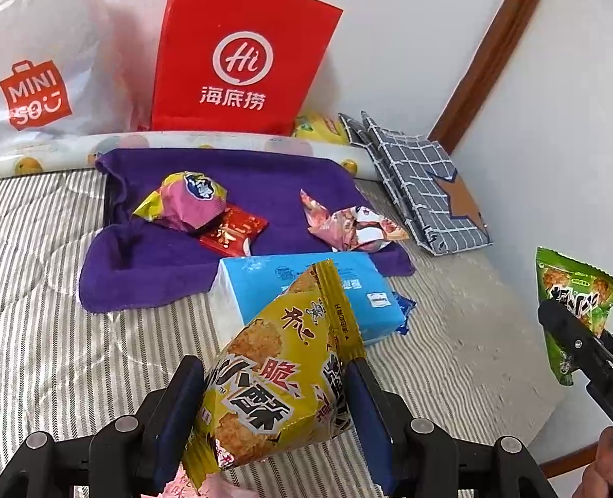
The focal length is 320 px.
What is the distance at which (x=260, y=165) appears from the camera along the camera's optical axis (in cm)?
44.2

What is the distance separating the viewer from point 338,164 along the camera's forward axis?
0.498 meters

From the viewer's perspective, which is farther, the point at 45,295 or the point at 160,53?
the point at 160,53

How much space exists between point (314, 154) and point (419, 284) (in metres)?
0.253

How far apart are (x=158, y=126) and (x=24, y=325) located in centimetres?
33.3

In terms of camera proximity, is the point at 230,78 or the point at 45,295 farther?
the point at 230,78

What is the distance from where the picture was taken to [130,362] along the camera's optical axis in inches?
8.31

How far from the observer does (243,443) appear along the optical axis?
73 millimetres

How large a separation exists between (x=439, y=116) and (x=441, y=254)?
1.488 ft

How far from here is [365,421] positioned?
0.079m

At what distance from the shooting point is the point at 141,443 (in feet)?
0.192

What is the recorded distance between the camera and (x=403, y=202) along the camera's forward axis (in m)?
0.511

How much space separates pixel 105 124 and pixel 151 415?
41.5cm

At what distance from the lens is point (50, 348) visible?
0.608 feet

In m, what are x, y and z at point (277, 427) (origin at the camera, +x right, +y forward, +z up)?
(-0.007, 0.079, -0.050)

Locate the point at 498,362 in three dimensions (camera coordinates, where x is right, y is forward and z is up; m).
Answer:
(0.285, 0.379, -0.155)

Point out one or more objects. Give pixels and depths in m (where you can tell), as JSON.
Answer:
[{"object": "purple towel", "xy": [165, 262]}, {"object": "pink-and-yellow packet", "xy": [186, 200], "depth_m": 0.267}, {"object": "pink patterned packet", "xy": [350, 228], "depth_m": 0.350}, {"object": "blue tissue pack", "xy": [268, 287], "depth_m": 0.240}, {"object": "white plastic bag", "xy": [26, 61]}, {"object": "yellow snack bag", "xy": [283, 385], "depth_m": 0.090}]
